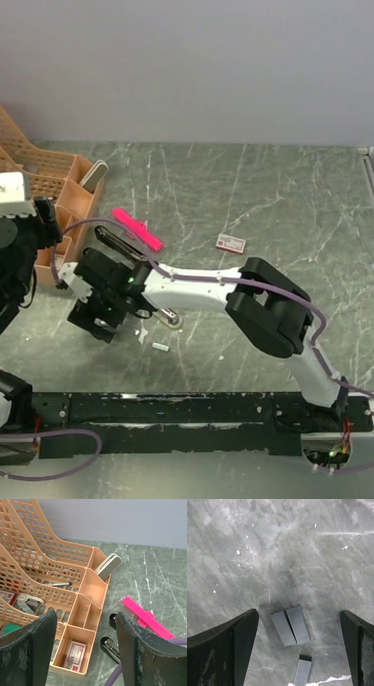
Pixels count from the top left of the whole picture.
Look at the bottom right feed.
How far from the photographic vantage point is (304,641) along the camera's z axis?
15.4cm

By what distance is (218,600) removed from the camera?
0.167 m

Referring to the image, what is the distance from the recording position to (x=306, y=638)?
152 millimetres

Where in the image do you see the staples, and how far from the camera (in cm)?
[298,622], 15.0 cm

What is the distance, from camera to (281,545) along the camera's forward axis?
0.140 metres

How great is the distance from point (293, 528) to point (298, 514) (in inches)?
0.42

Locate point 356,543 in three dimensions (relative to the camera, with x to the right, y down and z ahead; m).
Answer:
(0.060, -0.039, 0.126)

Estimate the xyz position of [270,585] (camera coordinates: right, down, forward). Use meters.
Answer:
(-0.008, -0.006, 0.152)

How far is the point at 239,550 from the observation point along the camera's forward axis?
5.84 inches

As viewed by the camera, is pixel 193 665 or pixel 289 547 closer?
pixel 193 665

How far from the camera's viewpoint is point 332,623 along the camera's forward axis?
150mm

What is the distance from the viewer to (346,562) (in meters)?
0.132

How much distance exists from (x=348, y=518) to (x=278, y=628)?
11.1 centimetres

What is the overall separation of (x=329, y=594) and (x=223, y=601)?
0.321ft

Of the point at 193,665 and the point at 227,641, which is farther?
the point at 227,641

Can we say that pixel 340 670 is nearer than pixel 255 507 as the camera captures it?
No

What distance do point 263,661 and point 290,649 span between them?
0.033m

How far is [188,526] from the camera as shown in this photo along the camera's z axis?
15.2 cm

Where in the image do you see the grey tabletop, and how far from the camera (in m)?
(215, 557), 0.155 m
